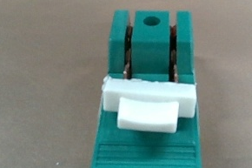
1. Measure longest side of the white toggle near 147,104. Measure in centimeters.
2.3
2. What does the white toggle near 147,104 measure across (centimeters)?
1.2
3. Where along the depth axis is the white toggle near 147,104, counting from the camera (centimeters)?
13.4
